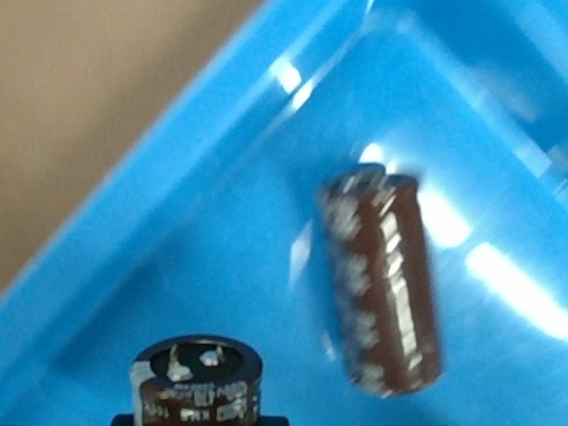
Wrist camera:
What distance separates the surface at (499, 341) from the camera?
Approximately 0.208 m.
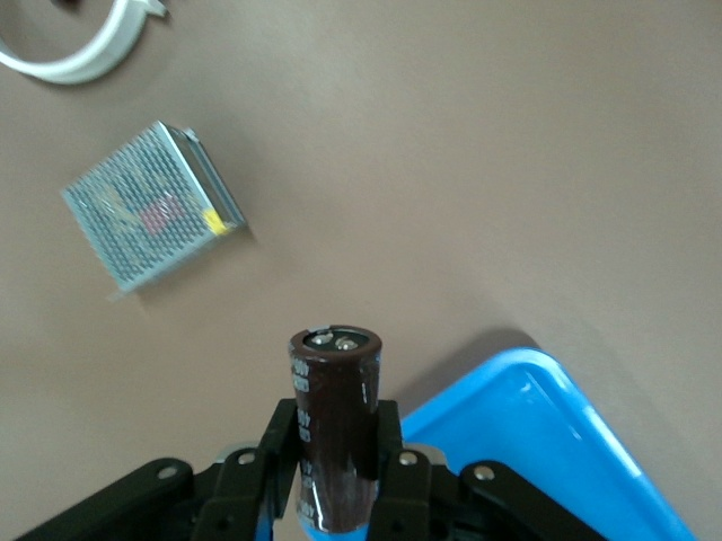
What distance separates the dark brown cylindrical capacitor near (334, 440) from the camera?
Approximately 0.134 m.
